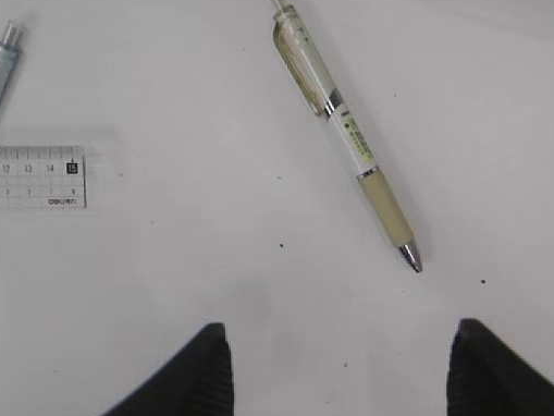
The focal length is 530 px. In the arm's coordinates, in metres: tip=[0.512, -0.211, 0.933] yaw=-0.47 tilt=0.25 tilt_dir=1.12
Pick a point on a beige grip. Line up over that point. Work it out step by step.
Beige grip: at (376, 185)
Going straight down, the gripper lands at: (333, 225)
Gap right in the picture: about 0.020 m
Gap up in the picture: about 0.020 m
Picture right, in the arm's axes = (cos(yaw), sin(yaw)) = (cos(-0.47), sin(-0.47)) = (0.892, -0.453)
Picture up, in the arm's axes = (-sin(yaw), cos(yaw)) = (0.453, 0.892)
Move = gap right * picture right + gap up * picture up = 0.020 * (0.892, -0.453) + 0.020 * (0.453, 0.892) = (0.027, 0.009) m
New position = tip + move = (0.512, -0.211) + (0.027, 0.009) = (0.539, -0.202) m
Distance to move = sqrt(0.027^2 + 0.009^2) = 0.028 m
Lined up before the move (within 0.02 m)? 0.028 >= 0.02, so no
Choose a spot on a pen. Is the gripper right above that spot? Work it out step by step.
Pen: at (295, 46)
Going straight down, the gripper lands at: (333, 225)
Gap right in the picture: about -0.017 m
Gap up in the picture: about 0.084 m
Picture right, in the arm's axes = (cos(yaw), sin(yaw)) = (cos(-0.47), sin(-0.47)) = (0.892, -0.453)
Picture up, in the arm's axes = (-sin(yaw), cos(yaw)) = (0.453, 0.892)
Move = gap right * picture right + gap up * picture up = -0.017 * (0.892, -0.453) + 0.084 * (0.453, 0.892) = (0.023, 0.083) m
New position = tip + move = (0.512, -0.211) + (0.023, 0.083) = (0.535, -0.128) m
Distance to move = sqrt(0.023^2 + 0.083^2) = 0.086 m
Lined up (within 0.02 m)? 0.086 >= 0.02, so no
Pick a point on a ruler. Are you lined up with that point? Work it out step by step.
Ruler: at (32, 176)
Going straight down, the gripper lands at: (333, 225)
Gap right in the picture: about -0.145 m
Gap up in the picture: about 0.024 m
Picture right, in the arm's axes = (cos(yaw), sin(yaw)) = (cos(-0.47), sin(-0.47)) = (0.892, -0.453)
Picture up, in the arm's axes = (-sin(yaw), cos(yaw)) = (0.453, 0.892)
Move = gap right * picture right + gap up * picture up = -0.145 * (0.892, -0.453) + 0.024 * (0.453, 0.892) = (-0.118, 0.087) m
New position = tip + move = (0.512, -0.211) + (-0.118, 0.087) = (0.394, -0.124) m
Distance to move = sqrt((-0.118)^2 + 0.087^2) = 0.147 m
Lined up (within 0.02 m)? 0.147 >= 0.02, so no
